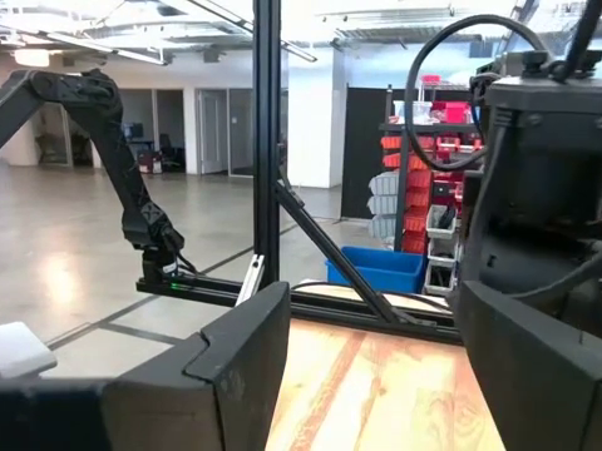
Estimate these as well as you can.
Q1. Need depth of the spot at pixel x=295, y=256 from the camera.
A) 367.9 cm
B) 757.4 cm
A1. A

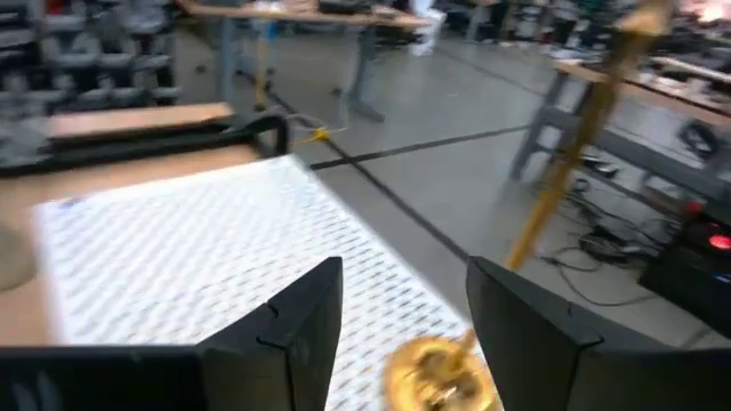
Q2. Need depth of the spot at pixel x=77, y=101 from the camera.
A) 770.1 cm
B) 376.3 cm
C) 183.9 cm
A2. C

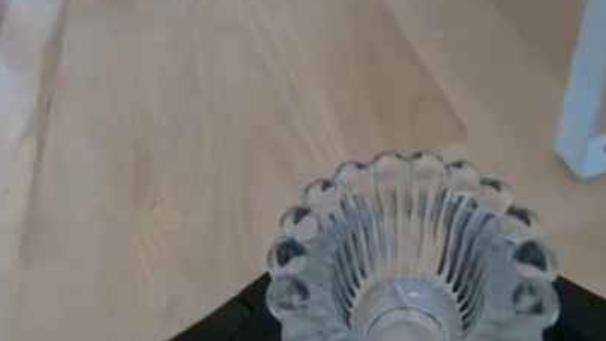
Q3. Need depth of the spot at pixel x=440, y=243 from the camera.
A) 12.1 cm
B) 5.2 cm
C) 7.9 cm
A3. C

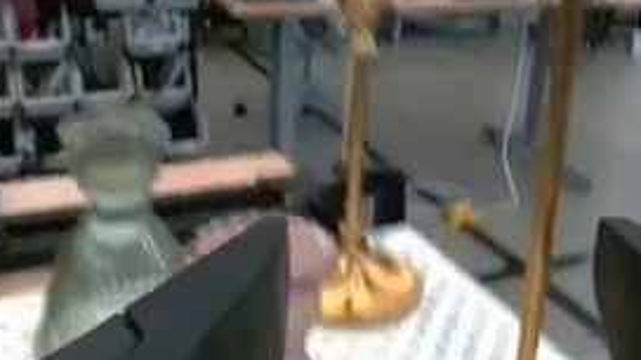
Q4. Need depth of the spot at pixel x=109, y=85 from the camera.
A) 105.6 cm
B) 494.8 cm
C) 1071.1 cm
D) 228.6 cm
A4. D

